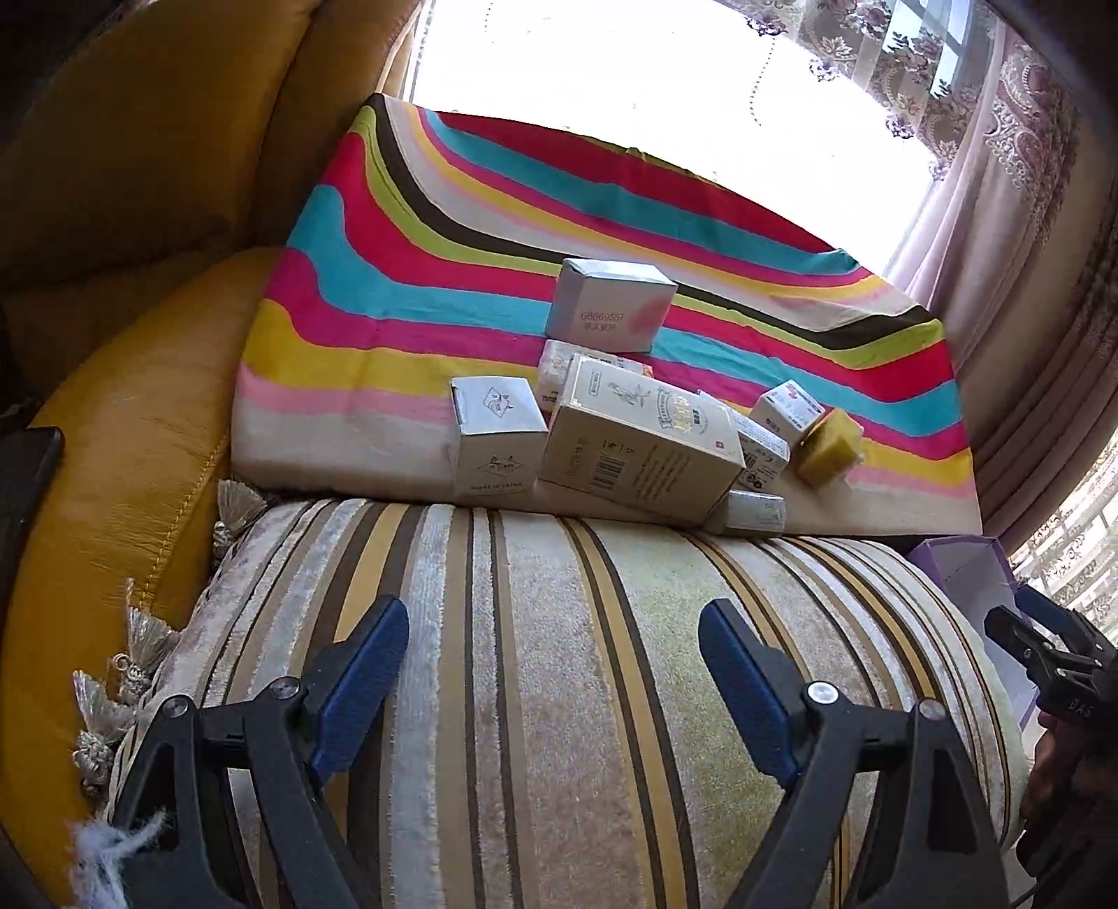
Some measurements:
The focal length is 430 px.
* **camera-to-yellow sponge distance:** 26.0 centimetres
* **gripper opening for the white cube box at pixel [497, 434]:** 3.9 centimetres
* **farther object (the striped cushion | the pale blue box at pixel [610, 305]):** the pale blue box
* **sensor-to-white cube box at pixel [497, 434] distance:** 18.2 centimetres
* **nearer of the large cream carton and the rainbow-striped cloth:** the large cream carton
